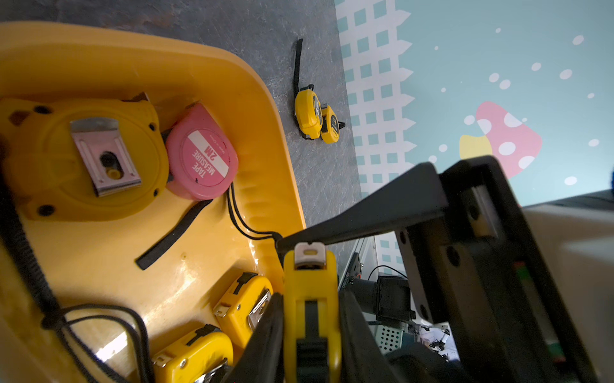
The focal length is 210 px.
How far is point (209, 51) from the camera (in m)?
0.123
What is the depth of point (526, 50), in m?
0.455
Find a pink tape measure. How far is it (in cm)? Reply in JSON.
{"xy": [203, 161], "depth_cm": 16.2}
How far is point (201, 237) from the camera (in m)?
0.181
